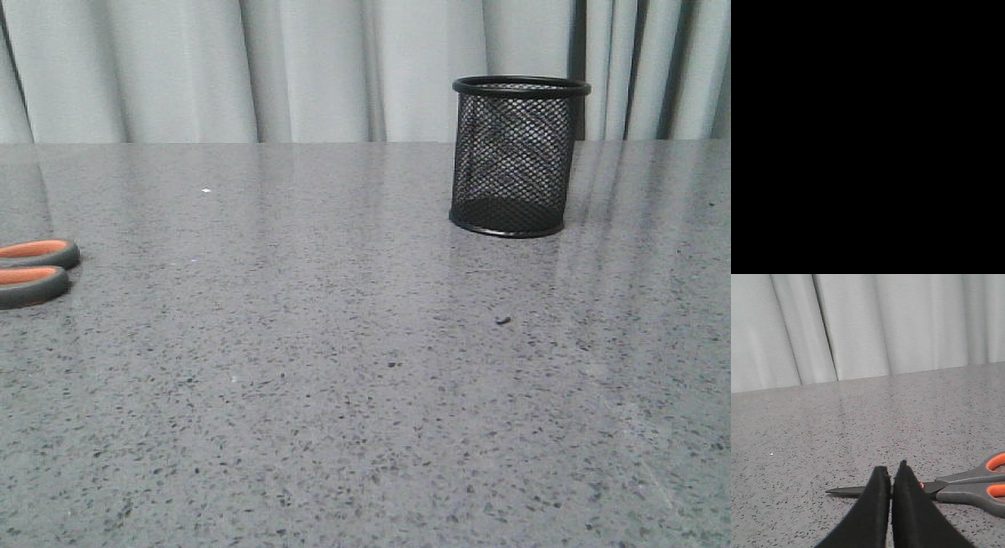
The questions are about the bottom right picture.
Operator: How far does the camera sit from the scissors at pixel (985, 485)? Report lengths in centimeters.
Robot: 24.3 centimeters
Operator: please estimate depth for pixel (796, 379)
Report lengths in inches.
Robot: 24.2 inches
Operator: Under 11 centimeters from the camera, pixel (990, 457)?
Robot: nope
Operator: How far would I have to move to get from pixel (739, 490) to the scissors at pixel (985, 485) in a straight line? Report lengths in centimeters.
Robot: 22.4 centimeters
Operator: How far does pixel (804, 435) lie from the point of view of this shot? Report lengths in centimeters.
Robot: 40.2 centimeters
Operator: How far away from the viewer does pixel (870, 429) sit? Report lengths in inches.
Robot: 15.3 inches
